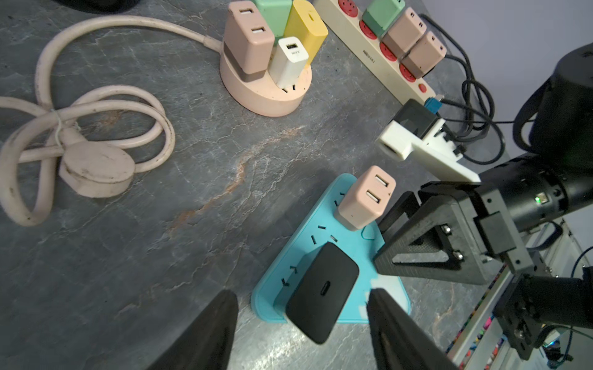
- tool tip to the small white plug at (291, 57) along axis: 15.9 cm
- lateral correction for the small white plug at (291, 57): Left by 0.7 cm
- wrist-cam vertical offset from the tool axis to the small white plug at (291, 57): Up by 9.8 cm
